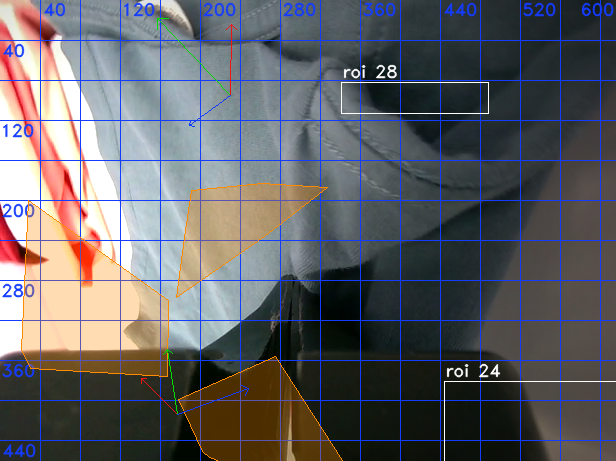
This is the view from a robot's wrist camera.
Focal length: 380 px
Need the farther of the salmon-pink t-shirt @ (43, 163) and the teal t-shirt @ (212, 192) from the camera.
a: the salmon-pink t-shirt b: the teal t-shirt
a
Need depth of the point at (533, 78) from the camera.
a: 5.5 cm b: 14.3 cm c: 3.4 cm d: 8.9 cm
d
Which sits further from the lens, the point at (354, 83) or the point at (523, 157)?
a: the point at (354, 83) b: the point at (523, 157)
a
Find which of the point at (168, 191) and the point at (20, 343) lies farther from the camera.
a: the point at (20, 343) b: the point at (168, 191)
a
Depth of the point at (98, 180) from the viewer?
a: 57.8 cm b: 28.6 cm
b
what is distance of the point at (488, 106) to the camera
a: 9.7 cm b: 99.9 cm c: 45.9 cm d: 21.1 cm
a
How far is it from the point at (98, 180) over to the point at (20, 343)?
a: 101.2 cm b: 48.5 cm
b
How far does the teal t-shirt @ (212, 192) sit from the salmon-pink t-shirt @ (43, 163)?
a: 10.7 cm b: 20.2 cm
b
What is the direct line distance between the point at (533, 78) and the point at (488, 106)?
1.1 cm.
